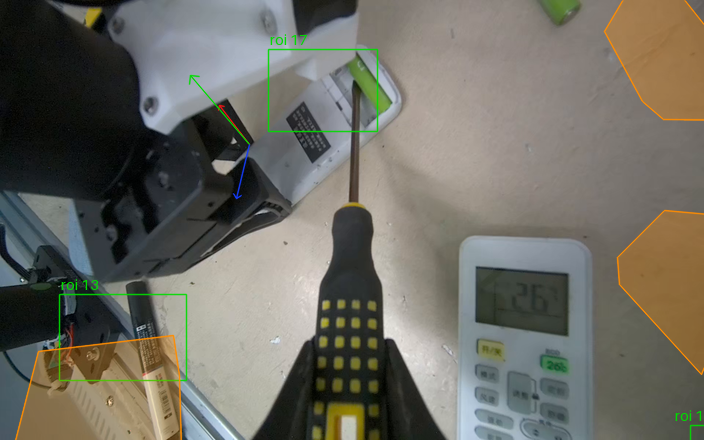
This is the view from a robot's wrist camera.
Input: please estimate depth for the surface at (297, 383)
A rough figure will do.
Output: 64 millimetres
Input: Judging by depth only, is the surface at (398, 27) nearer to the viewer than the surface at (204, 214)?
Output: No
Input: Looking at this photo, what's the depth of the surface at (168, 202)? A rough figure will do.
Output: 86 millimetres
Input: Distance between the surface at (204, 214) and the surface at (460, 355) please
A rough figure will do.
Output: 136 millimetres
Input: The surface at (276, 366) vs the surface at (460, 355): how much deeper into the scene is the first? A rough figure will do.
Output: 61 millimetres
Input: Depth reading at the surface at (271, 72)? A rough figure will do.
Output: 93 millimetres
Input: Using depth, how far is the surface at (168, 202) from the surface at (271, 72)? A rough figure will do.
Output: 58 millimetres
